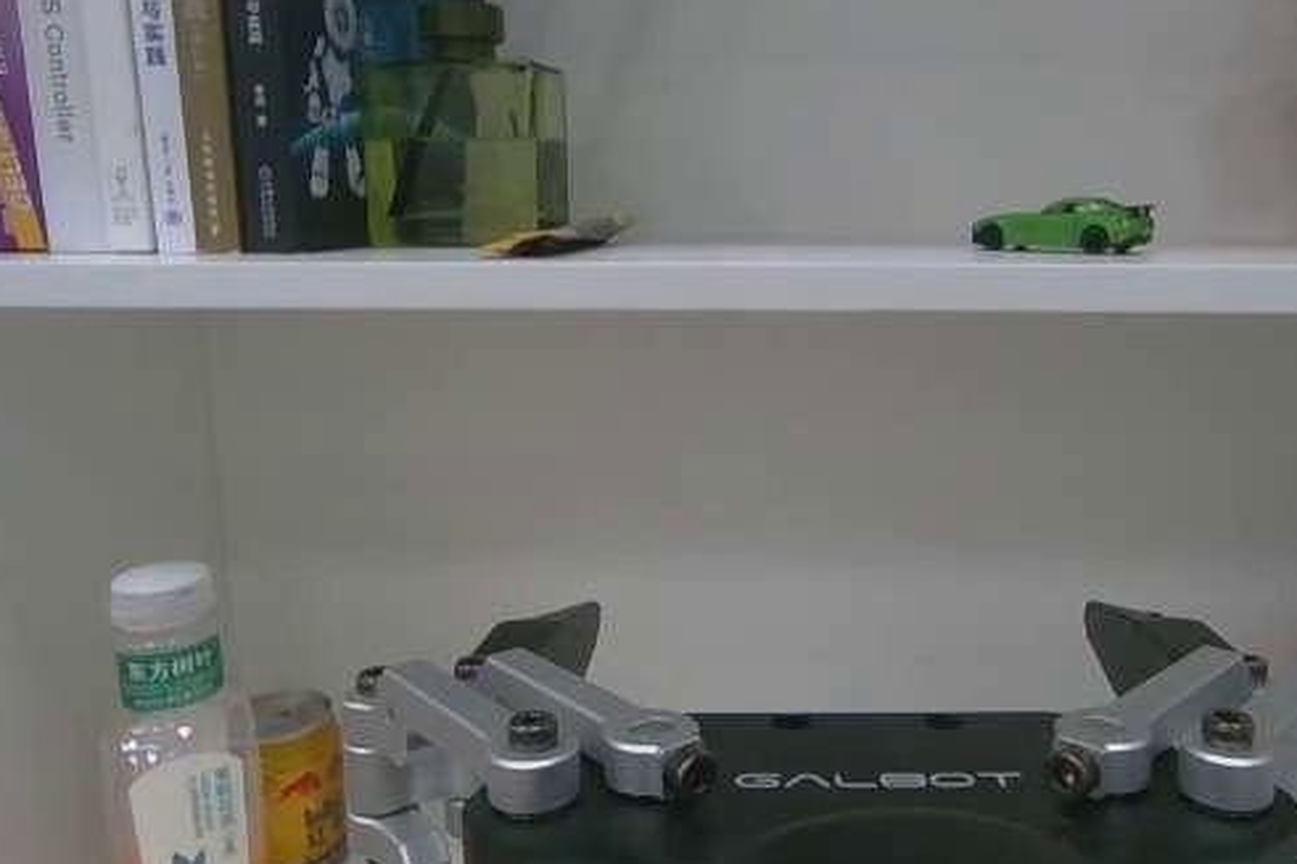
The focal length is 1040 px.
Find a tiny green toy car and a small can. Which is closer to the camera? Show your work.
Tiny green toy car: pixel (1094, 225), depth ≈ 45.3 cm
Small can: pixel (297, 720), depth ≈ 57.0 cm
Depths: 45.3 < 57.0
Closer: tiny green toy car
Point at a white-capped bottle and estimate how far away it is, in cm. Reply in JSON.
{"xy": [186, 812], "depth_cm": 45.4}
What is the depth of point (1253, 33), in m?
0.603
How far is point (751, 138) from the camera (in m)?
0.622
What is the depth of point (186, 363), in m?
0.635
